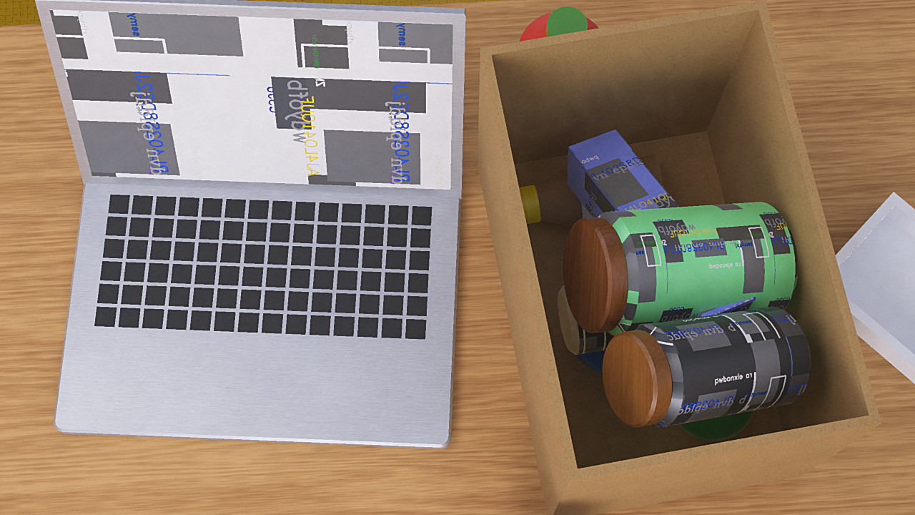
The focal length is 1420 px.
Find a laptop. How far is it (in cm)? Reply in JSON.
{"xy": [261, 219], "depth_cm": 115.3}
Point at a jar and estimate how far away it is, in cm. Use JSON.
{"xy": [676, 264], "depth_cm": 94.6}
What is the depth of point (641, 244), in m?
0.942
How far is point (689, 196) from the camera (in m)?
1.168
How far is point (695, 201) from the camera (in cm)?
116.6
